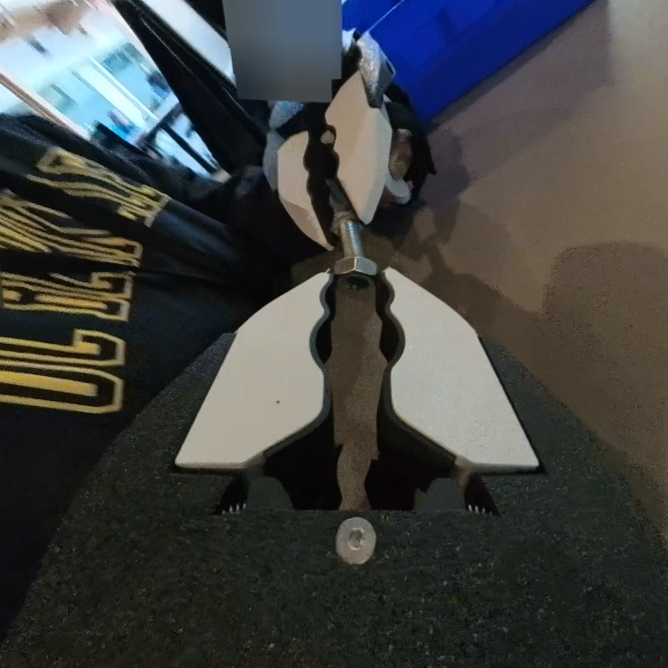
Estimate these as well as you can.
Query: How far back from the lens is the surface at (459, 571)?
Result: ~1.9 inches
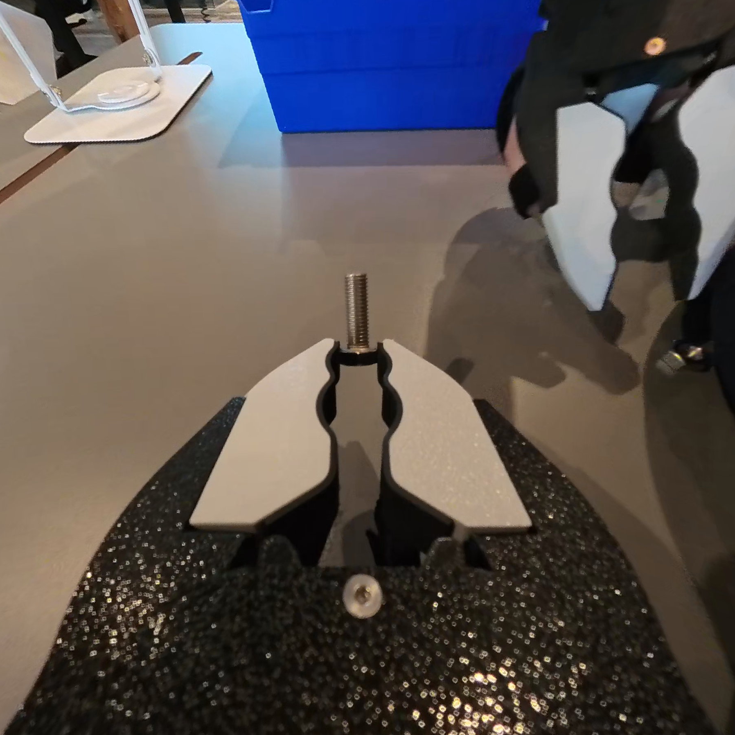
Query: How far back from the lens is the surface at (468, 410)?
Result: ~3.6 inches
